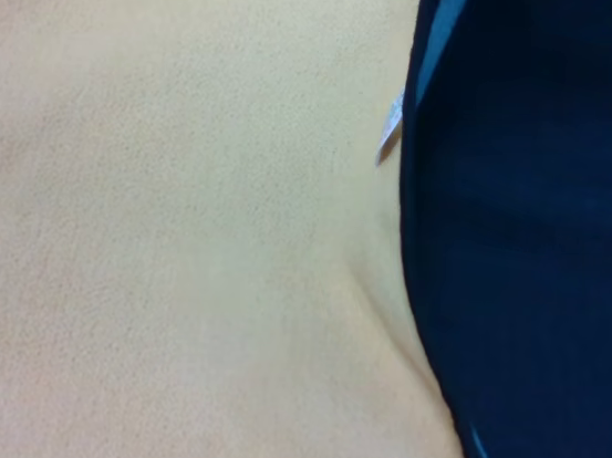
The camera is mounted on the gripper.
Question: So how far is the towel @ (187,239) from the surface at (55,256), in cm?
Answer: Taking depth into account, the towel @ (187,239) and the surface at (55,256) are 4.6 cm apart.

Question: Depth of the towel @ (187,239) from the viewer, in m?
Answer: The towel @ (187,239) lies at roughly 0.256 m from the camera.

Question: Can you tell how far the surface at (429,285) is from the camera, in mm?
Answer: The camera is separated from the surface at (429,285) by 278 mm.

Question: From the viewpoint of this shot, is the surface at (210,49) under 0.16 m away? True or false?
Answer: False

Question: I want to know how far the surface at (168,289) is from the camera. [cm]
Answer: In camera coordinates, the surface at (168,289) has a depth of 24.5 cm.

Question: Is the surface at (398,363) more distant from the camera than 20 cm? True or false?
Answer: True

